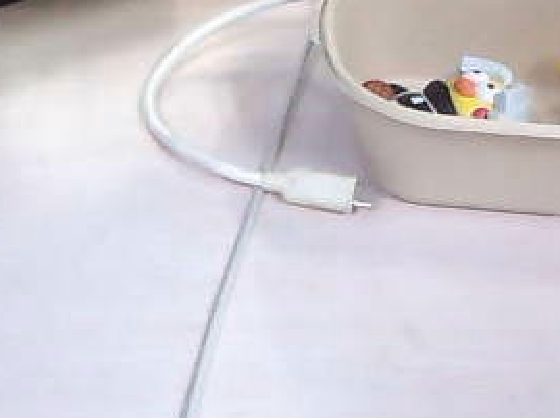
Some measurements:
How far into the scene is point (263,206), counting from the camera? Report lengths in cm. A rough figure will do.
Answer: 33 cm.
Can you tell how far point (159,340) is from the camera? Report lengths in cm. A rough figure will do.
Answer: 28 cm.
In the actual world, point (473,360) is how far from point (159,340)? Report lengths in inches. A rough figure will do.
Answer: 4 in.
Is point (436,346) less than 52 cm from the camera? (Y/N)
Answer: Y.
